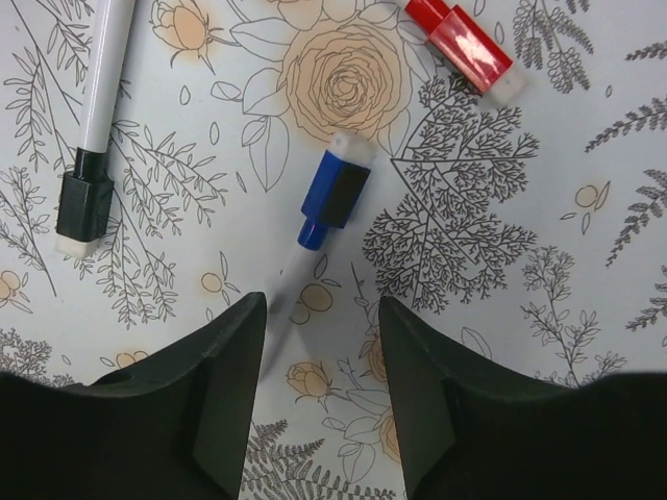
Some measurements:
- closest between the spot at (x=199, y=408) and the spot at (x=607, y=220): spot at (x=199, y=408)
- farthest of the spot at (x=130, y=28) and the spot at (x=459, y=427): spot at (x=130, y=28)
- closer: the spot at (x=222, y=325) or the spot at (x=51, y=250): spot at (x=222, y=325)
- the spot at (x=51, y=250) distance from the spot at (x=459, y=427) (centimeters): 16.8
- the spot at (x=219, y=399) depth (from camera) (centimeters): 8.8
